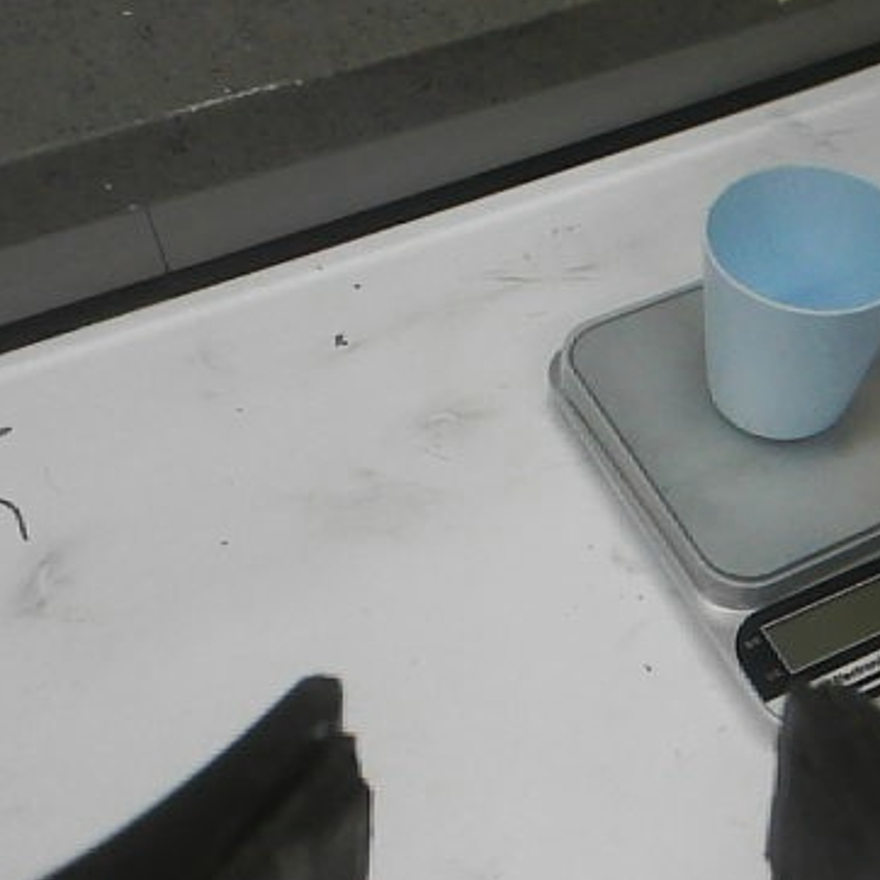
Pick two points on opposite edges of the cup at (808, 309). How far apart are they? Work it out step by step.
True size ≈ 9.8 cm
Endpoints: (803, 435), (815, 168)
Size in the image = √((815 - 803)² + (435 - 168)²) = 267 px
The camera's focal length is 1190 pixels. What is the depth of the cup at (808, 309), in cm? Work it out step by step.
Depth = focal length · true size / size in the image = 1190 · 9.8 / 267 = 43.7 cm
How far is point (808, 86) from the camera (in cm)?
67.0
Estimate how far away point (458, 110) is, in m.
0.554
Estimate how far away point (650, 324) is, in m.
0.499
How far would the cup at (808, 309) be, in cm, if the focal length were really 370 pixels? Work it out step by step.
Depth = focal length · true size / size in the image = 370 · 9.8 / 267 = 13.6 cm
